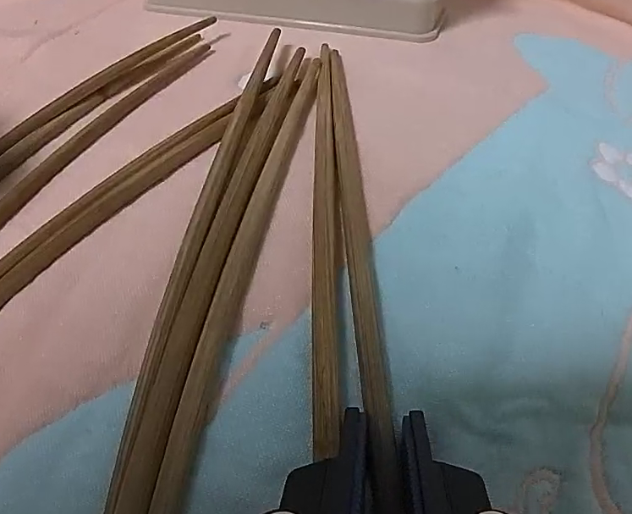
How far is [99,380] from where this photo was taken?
0.136m

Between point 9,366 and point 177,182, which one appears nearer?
point 9,366

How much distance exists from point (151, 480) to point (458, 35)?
0.271 meters

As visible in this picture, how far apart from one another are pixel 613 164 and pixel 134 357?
0.665 feet

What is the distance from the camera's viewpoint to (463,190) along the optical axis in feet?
0.606

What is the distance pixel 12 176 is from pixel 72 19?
17.0 cm

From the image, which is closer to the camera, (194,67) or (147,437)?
(147,437)

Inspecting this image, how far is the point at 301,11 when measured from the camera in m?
0.271

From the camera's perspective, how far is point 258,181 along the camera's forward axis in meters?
0.184

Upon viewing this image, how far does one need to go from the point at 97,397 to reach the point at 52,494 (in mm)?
31

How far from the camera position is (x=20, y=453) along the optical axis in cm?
12.1

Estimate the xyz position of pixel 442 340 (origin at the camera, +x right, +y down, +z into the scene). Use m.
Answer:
(0.035, 0.023, 0.142)

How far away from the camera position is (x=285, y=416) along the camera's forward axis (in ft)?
0.423

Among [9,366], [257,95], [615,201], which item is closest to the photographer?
[9,366]

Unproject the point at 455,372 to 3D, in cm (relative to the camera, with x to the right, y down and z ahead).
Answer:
(3.8, 3.1, 13.5)

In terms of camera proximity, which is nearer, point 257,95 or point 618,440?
point 618,440

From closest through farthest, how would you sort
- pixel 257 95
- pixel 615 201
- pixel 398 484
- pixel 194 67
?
pixel 398 484 → pixel 615 201 → pixel 257 95 → pixel 194 67

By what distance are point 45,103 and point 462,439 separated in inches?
9.54

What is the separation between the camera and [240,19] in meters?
0.283

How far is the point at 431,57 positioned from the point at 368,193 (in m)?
0.117

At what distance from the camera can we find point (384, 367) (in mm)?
136

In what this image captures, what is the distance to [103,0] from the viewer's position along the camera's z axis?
32.3 cm

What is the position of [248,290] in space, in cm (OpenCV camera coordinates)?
(-2.0, 1.0, 15.6)
